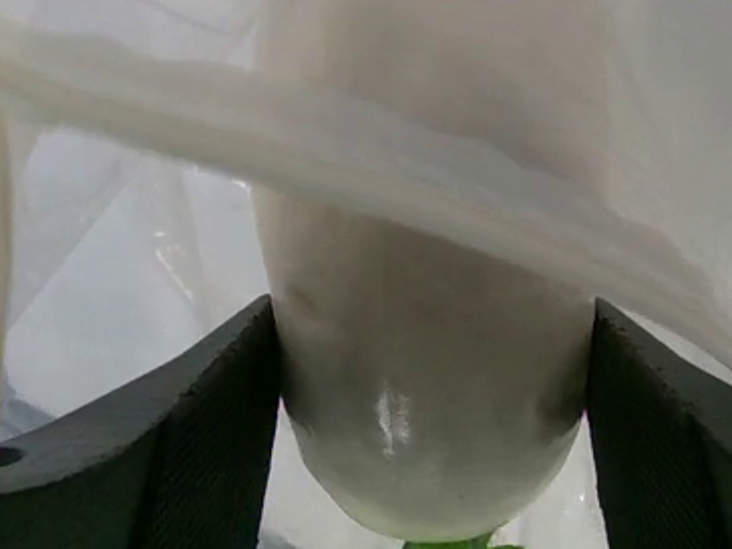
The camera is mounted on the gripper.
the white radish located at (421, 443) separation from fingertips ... 2.6 cm
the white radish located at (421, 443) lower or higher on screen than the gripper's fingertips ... lower
